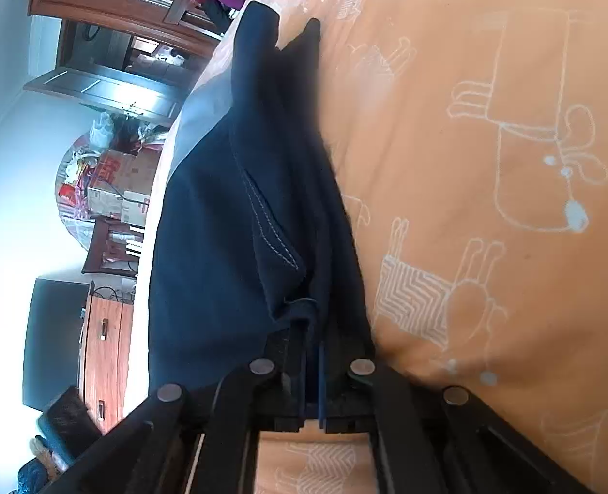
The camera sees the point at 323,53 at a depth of 17.1 centimetres.
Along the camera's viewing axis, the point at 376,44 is 11.4 centimetres out.
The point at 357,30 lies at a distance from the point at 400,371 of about 16.6 centimetres.
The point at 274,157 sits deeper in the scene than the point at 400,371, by 5.5 centimetres.
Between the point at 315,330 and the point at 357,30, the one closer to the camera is the point at 315,330.
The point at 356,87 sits 12.4 centimetres from the camera.
